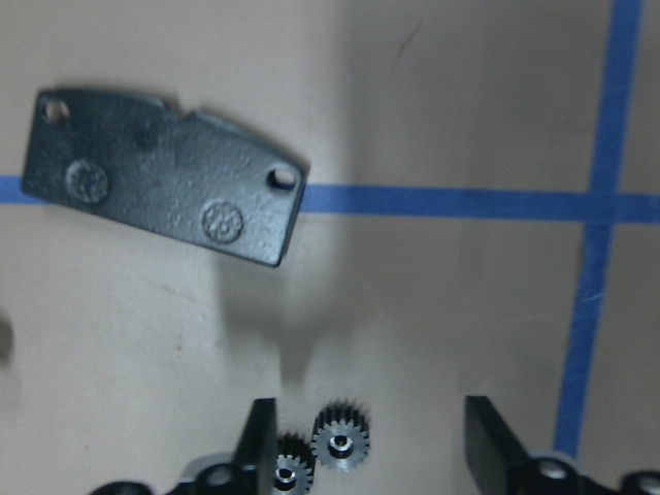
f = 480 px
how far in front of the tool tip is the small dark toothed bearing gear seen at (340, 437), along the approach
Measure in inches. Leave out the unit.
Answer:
0.7
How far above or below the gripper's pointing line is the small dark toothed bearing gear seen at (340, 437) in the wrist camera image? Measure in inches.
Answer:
0.6 down
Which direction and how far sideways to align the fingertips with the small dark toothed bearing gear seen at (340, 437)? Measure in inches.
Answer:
0.4 to the left
